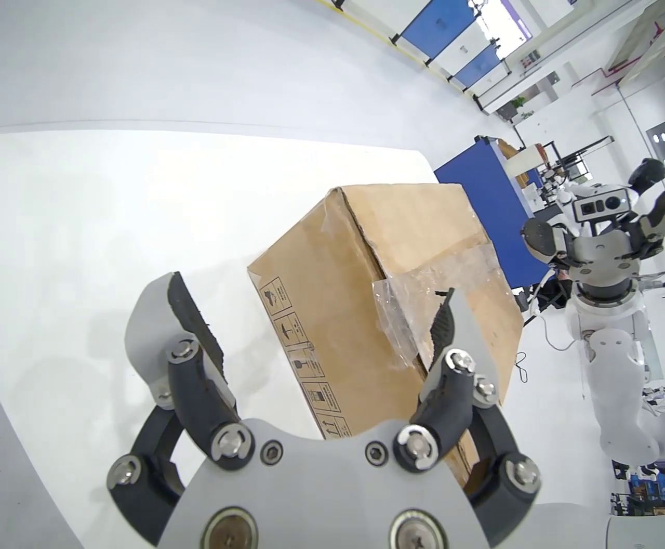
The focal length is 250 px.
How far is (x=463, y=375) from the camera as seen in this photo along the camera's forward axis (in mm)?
78

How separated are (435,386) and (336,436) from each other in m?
0.228

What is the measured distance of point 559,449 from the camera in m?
2.223

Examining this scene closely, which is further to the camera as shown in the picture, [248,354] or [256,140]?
[256,140]

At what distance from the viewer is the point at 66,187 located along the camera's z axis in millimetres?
201

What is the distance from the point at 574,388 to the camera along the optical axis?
2.940 metres

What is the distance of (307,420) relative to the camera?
279mm

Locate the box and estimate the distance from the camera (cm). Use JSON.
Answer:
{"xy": [395, 292], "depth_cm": 17.0}

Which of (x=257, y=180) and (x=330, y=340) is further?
(x=257, y=180)

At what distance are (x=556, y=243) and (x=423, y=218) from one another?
196 millimetres

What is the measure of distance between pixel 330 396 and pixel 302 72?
2192mm

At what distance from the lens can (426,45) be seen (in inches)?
134.55

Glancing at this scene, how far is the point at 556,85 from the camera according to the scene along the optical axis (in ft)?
13.755

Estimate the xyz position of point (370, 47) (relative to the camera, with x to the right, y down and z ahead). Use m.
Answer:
(0.578, -2.719, 2.794)

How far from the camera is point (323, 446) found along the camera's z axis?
6.2 cm

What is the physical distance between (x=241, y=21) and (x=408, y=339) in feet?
7.329

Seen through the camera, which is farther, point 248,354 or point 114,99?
point 114,99

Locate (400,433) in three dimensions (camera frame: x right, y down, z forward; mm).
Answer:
(20, 39, 61)
